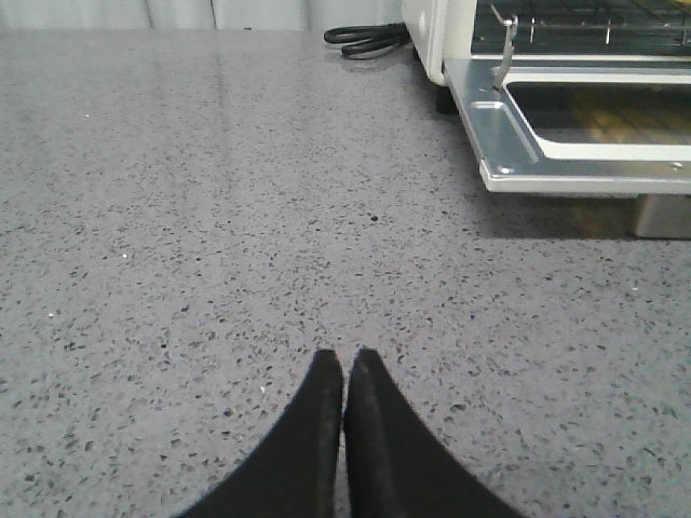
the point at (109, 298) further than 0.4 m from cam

no

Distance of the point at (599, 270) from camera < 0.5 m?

yes

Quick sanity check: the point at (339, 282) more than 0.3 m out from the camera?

no

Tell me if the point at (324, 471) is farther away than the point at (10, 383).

no

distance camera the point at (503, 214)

0.268 m

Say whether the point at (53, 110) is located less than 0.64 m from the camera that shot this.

yes

